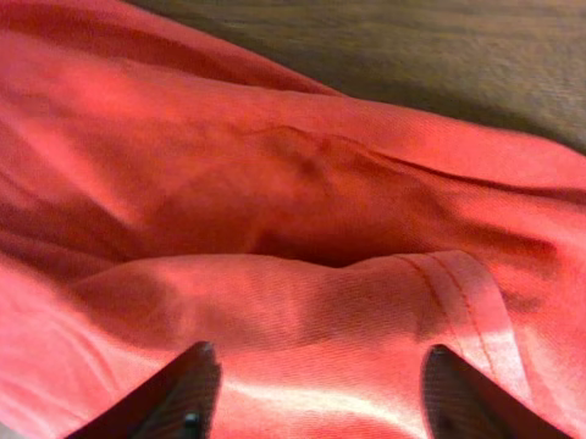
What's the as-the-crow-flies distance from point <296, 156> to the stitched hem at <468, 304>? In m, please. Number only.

0.079

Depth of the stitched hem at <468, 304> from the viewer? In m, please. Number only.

0.119

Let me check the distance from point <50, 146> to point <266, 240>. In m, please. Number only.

0.114

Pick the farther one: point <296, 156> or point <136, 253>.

point <136, 253>

